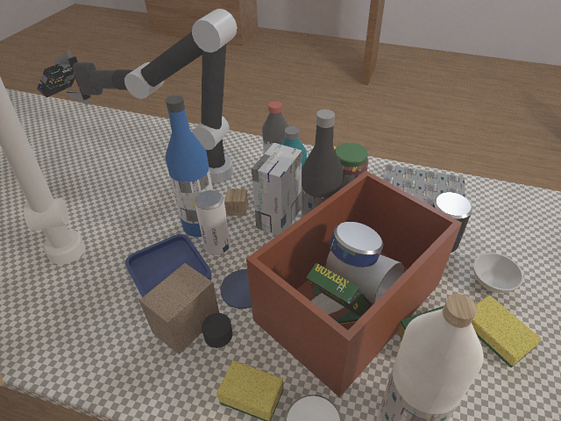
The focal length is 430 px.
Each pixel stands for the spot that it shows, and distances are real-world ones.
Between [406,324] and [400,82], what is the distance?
236.2cm

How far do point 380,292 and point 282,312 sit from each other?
0.656 feet

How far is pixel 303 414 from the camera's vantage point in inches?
24.41

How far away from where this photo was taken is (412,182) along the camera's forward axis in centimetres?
101.6

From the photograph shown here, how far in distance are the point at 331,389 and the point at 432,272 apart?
10.05 inches

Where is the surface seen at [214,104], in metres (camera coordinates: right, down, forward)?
(-0.138, -0.222, 0.919)

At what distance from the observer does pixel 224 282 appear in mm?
833

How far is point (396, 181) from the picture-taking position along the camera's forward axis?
1022 mm

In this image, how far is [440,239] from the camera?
0.68 meters

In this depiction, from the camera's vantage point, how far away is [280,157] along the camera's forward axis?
853 mm

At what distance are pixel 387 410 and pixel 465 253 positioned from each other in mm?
427

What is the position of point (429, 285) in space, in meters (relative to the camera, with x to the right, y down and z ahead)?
(0.268, 0.134, 0.761)

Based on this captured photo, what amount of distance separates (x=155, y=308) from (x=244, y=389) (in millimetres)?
184

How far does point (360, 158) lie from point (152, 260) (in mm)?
465

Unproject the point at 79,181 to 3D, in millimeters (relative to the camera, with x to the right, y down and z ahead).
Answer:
(-481, -71, 1070)

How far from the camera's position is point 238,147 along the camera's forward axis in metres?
1.16

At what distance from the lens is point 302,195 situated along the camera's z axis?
0.81 m

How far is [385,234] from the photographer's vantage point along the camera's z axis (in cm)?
84.4
